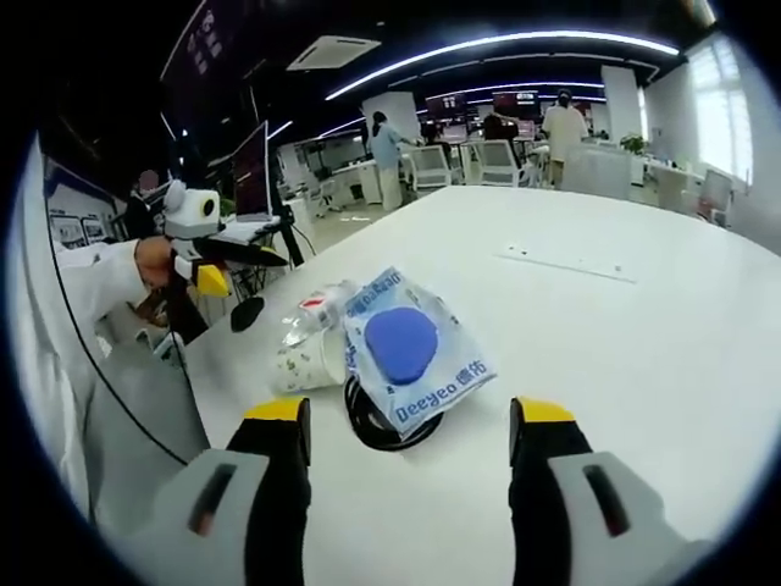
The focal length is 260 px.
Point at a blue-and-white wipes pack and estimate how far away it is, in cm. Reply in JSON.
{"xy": [413, 359], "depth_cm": 25.4}
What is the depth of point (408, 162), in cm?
333.1
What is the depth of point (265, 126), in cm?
44.1
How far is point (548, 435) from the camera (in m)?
0.069
